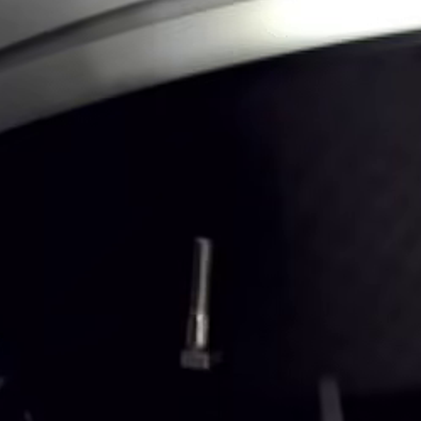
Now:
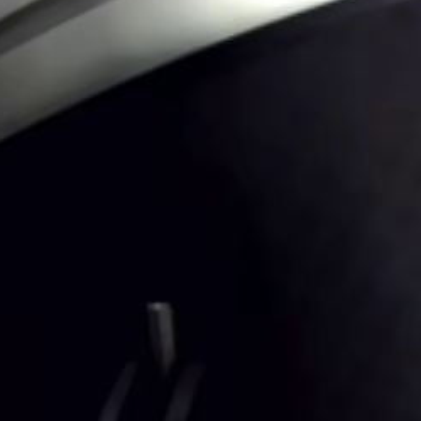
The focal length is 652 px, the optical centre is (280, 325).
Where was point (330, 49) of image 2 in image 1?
[368, 71]
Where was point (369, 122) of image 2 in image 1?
[388, 128]
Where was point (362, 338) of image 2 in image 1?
[360, 293]
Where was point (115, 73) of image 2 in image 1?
[207, 62]
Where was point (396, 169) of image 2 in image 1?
[403, 166]
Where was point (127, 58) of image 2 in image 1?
[218, 53]
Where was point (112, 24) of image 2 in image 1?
[211, 25]
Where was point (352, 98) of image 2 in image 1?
[379, 109]
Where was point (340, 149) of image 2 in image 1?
[365, 145]
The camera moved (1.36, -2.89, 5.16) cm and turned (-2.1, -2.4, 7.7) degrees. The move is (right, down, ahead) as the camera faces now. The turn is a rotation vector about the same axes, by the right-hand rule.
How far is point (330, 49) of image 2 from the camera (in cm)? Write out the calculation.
In image 1: (368, 71)
Lens distortion: too large to triangulate
Estimated depth ≈ 14.7 cm
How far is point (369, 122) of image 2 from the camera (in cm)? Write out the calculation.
In image 1: (388, 128)
Lens distortion: too large to triangulate
Estimated depth ≈ 15.6 cm
